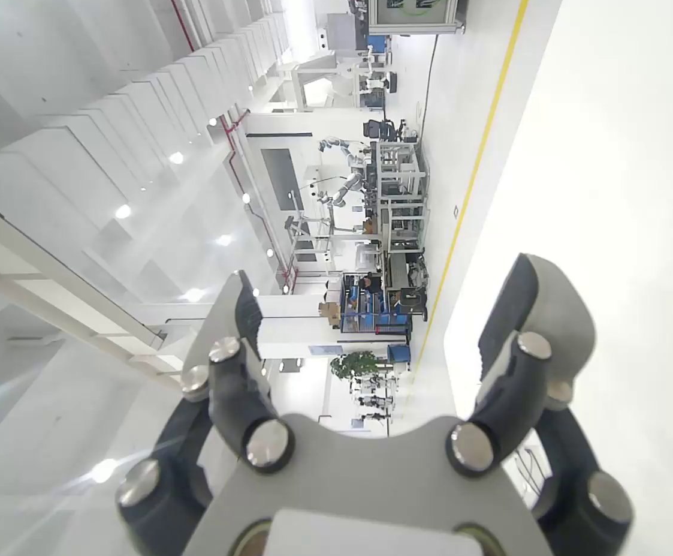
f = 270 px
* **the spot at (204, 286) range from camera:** 19.0ft
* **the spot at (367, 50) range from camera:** 17.2ft
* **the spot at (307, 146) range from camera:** 20.6ft
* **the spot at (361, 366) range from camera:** 21.3ft
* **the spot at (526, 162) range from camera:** 1.3ft
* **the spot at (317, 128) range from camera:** 19.8ft
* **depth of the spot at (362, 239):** 17.1ft
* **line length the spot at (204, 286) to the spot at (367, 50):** 19.7ft
